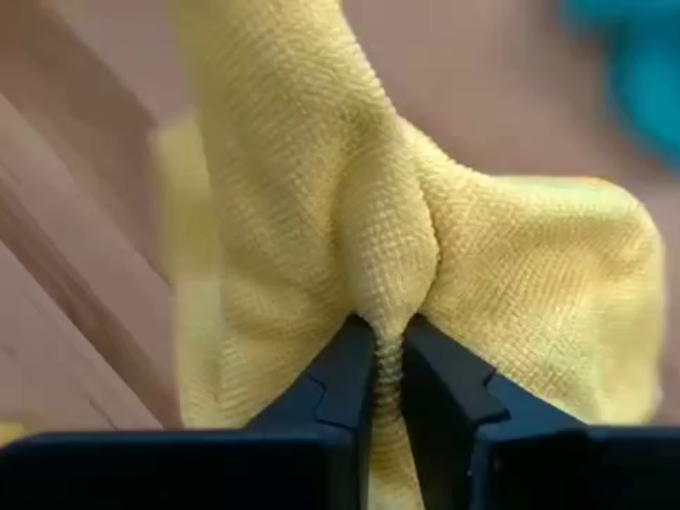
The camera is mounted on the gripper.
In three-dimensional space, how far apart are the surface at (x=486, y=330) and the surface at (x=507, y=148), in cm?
10.7

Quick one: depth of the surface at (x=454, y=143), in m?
0.188

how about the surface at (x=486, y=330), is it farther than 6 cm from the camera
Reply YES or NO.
YES

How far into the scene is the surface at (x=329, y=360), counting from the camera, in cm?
7.9

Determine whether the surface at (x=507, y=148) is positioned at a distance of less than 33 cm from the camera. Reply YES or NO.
YES

